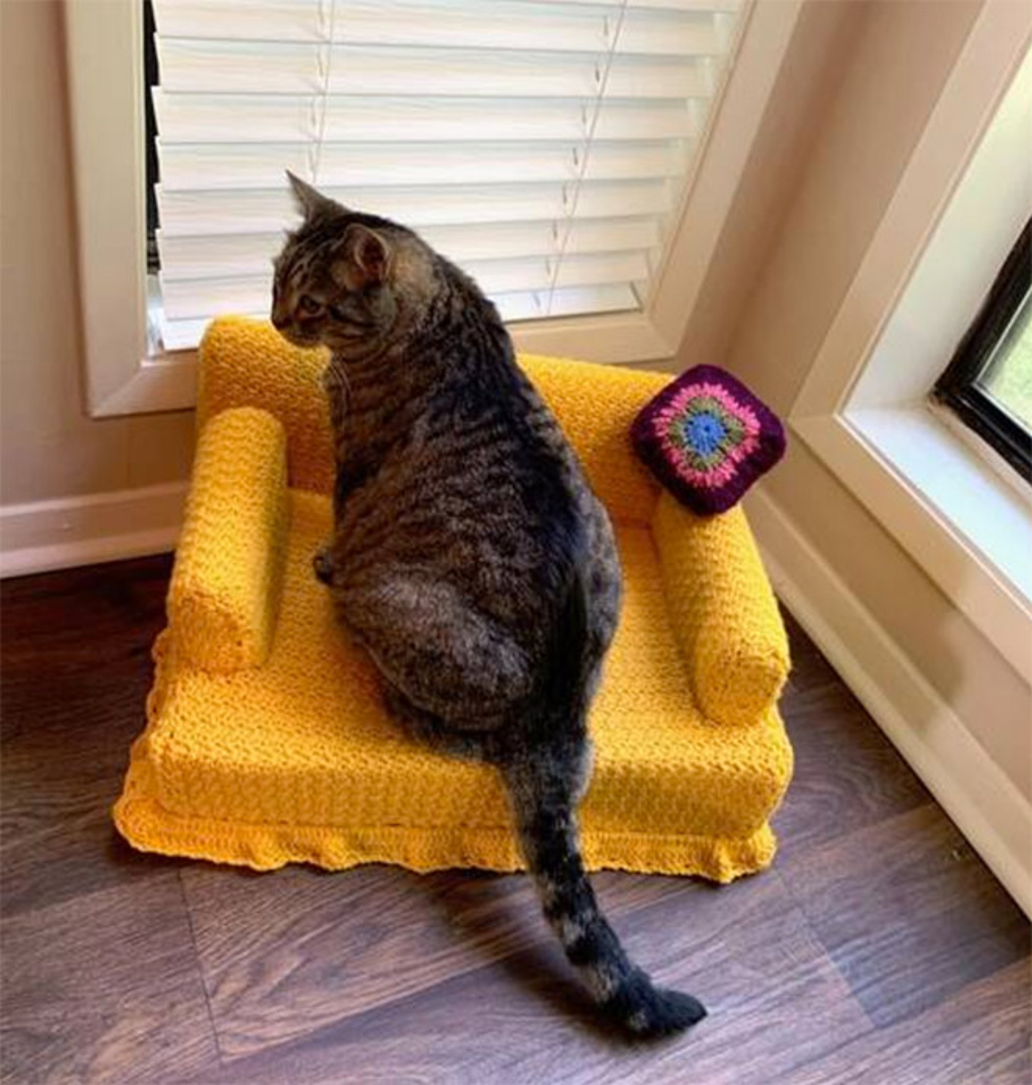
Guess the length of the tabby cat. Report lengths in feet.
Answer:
My estimate is 2.4 feet.
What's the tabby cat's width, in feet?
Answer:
About 0.7 feet across.
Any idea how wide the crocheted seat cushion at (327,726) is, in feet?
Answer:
Close to 1.7 feet.
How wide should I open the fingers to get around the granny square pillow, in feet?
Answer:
About 0.4 feet.
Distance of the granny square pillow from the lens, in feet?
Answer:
Looks like 4.9 feet.
